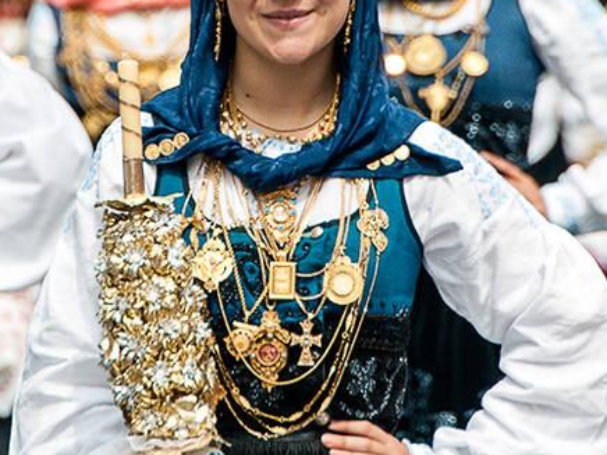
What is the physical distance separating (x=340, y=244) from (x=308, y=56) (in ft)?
0.90

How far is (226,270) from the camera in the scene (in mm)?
6902

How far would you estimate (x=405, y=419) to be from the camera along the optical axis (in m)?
10.2

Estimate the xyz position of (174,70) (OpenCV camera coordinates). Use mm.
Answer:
(-338, -413, 12646)

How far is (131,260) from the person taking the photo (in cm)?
647

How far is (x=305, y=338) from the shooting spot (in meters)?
6.94

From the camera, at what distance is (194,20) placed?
711 cm

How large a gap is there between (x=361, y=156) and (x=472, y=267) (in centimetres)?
23

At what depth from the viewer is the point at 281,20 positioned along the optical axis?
687cm

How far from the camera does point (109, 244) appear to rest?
6513mm

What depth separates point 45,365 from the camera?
6.80m

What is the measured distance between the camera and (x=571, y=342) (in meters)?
6.91

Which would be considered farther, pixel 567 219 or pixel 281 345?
pixel 567 219

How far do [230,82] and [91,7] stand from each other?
5.61m

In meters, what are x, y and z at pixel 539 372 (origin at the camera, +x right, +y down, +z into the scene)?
(0.34, 0.21, 6.90)

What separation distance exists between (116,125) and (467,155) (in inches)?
21.5

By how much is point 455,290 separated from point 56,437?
731 millimetres

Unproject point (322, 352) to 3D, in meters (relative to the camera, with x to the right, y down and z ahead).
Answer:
(0.03, 0.18, 6.96)

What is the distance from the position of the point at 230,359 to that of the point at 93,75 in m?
5.72

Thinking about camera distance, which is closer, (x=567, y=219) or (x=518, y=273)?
(x=518, y=273)
